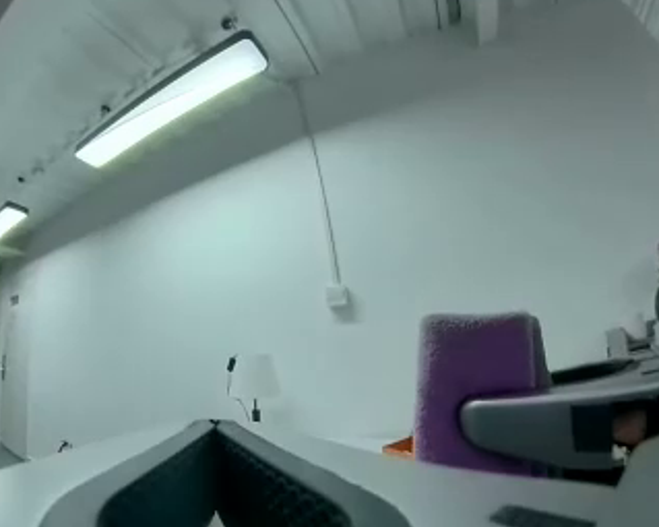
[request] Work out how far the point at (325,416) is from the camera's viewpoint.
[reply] 1.20 m.
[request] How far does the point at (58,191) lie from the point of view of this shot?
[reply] 1.79 m.
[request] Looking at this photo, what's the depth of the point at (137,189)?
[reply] 1.73 m.
